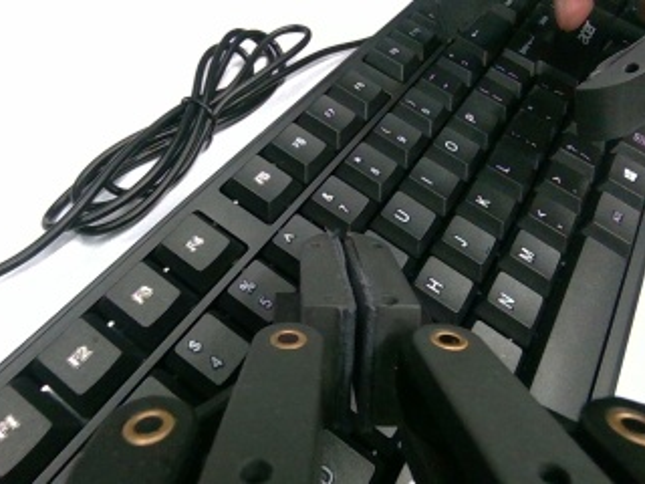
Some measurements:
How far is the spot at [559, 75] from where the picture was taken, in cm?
It's about 19.0 centimetres away.
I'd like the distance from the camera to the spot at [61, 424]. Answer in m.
About 0.089 metres from the camera.
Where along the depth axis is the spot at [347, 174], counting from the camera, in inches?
Its depth is about 5.5 inches.
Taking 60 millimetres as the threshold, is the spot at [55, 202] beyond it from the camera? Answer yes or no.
yes
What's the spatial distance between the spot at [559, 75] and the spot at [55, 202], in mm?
Around 202 millimetres, point to point.
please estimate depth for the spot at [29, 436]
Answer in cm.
Somewhere near 8.6 centimetres.
